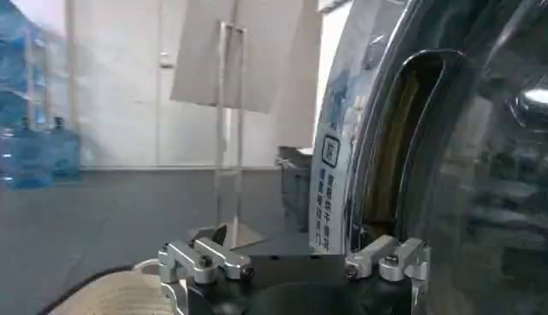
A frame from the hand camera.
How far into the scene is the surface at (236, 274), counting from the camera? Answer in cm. Estimated at 13.6 centimetres.
